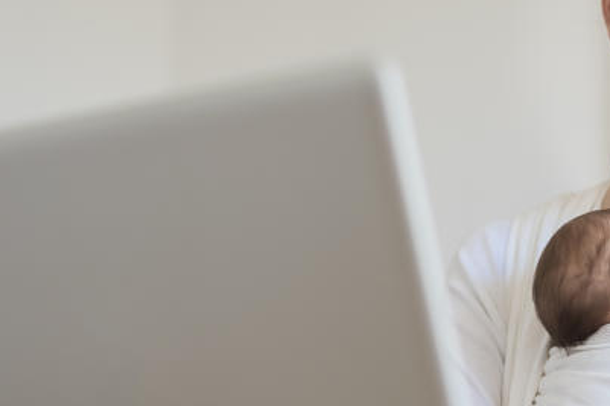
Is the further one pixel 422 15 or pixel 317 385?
pixel 422 15

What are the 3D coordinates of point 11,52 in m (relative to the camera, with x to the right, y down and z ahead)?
(-0.66, -0.34, 3.59)

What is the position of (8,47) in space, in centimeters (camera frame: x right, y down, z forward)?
(-67, -35, 358)

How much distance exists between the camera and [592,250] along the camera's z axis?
1266 millimetres

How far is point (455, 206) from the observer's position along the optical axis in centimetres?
338

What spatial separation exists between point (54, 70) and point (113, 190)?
117 inches

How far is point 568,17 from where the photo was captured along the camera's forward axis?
328 cm

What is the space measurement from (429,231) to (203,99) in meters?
0.14

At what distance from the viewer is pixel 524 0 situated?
3355mm

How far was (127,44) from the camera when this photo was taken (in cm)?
393

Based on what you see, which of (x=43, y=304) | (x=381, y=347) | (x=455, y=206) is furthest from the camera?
(x=455, y=206)

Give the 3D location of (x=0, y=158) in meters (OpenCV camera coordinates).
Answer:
(-0.16, -0.02, 0.82)

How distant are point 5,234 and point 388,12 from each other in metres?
2.86

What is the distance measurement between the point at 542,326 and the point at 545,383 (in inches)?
4.2

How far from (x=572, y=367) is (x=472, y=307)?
24 centimetres

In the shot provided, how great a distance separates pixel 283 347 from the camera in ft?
2.33

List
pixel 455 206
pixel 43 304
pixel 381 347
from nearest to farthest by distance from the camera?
pixel 381 347
pixel 43 304
pixel 455 206

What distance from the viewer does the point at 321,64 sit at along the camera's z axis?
71 cm

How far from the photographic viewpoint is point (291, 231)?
71 cm

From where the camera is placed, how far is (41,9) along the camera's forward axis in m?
3.70

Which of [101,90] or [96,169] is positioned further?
[101,90]

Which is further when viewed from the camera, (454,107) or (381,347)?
(454,107)

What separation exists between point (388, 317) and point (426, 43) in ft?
9.49
